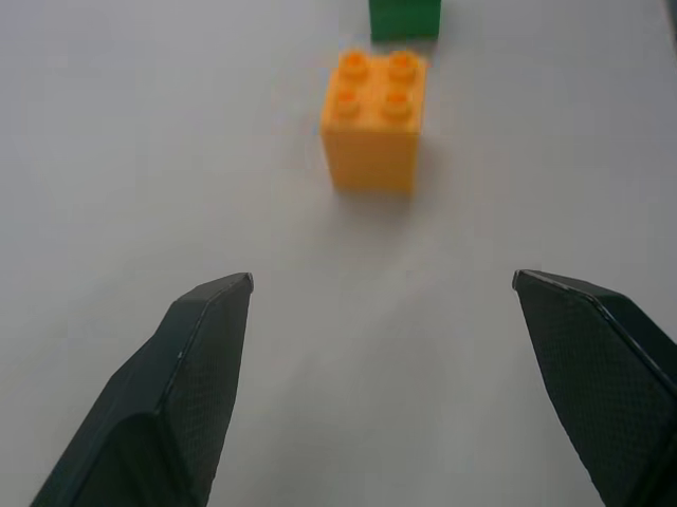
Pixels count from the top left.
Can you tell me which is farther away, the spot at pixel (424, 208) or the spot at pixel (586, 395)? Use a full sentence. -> Between the spot at pixel (586, 395) and the spot at pixel (424, 208), the one that lies farther from the camera is the spot at pixel (424, 208).
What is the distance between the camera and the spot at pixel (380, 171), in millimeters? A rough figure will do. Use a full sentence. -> Along the camera's viewing axis, the spot at pixel (380, 171) is 144 mm out.
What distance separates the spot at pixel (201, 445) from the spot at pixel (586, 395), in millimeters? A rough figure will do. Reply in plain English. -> Straight-line distance, the spot at pixel (201, 445) to the spot at pixel (586, 395): 67 mm.
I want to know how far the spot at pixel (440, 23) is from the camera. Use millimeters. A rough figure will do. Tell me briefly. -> The depth of the spot at pixel (440, 23) is 186 mm.
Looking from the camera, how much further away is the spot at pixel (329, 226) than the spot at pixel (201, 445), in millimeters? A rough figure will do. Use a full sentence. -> Subtracting the depth of the spot at pixel (201, 445) from that of the spot at pixel (329, 226) gives 83 mm.
